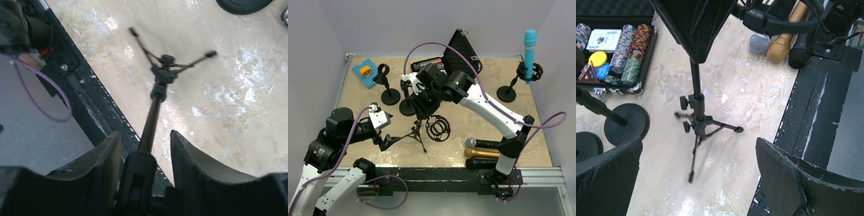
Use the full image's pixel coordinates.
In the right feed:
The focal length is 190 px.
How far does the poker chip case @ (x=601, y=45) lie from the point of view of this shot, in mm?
I'd say 519 millimeters.

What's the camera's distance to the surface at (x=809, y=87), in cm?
The surface at (x=809, y=87) sits about 46.5 centimeters away.

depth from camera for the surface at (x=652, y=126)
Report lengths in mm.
It's about 452 millimeters away.

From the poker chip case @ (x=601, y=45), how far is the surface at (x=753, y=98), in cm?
Approximately 44.2 centimeters.

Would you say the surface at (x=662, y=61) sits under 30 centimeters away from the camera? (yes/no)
No.

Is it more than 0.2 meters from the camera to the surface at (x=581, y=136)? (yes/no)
Yes.

